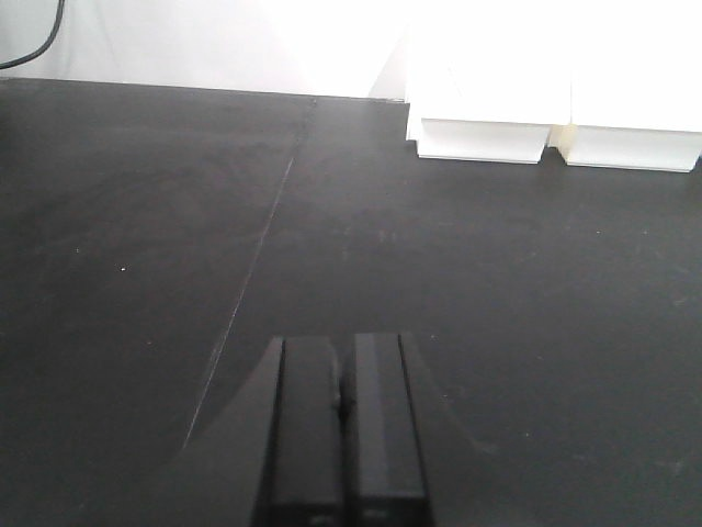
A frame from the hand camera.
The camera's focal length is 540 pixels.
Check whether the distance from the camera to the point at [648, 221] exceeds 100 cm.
No
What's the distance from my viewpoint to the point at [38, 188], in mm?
Roughly 501 mm
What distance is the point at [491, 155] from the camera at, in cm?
Roughly 58.1 cm
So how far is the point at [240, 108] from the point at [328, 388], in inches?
Roughly 25.9 in
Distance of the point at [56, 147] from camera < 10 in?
No
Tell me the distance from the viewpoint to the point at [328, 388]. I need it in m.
Roughly 0.094 m
